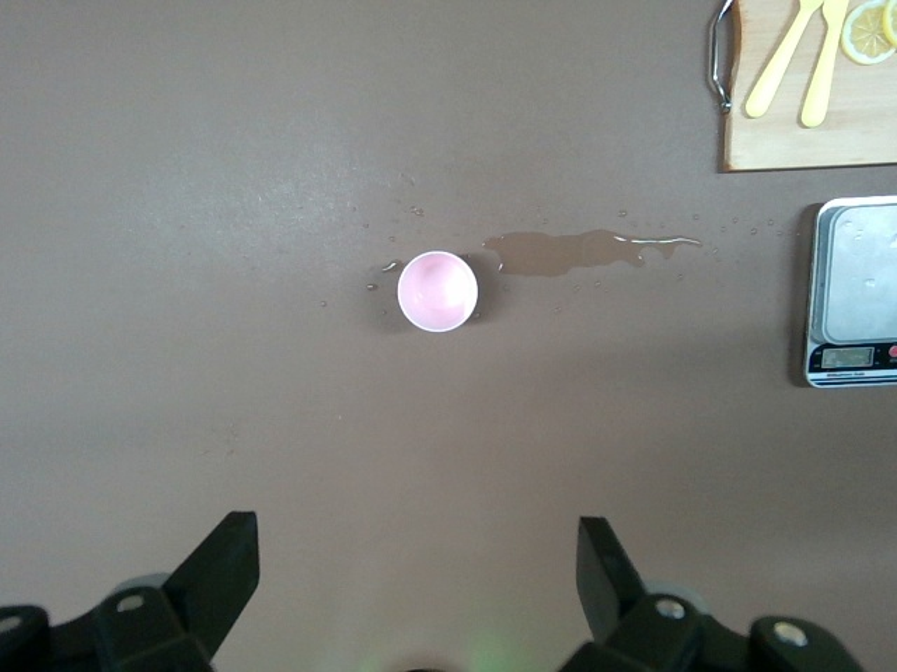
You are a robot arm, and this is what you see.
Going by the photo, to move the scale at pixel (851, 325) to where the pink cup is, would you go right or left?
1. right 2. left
2
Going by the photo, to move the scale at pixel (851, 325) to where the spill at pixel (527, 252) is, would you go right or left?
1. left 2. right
1
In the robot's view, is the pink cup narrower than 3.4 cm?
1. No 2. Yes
1
